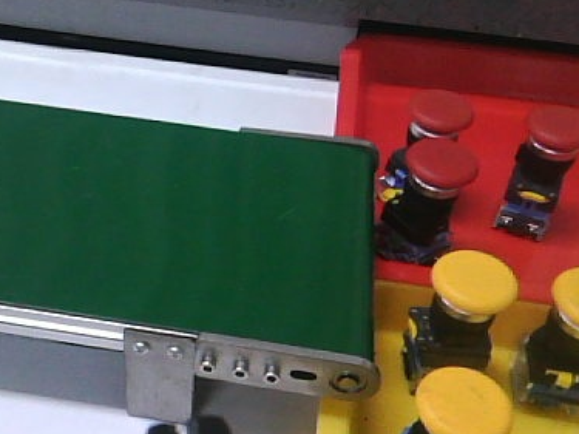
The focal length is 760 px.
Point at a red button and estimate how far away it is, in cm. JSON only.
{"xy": [439, 162], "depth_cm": 40.5}
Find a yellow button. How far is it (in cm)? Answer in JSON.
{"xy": [462, 406], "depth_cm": 30.5}
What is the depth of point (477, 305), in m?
0.341
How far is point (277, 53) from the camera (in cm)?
59.9
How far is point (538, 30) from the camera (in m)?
0.528
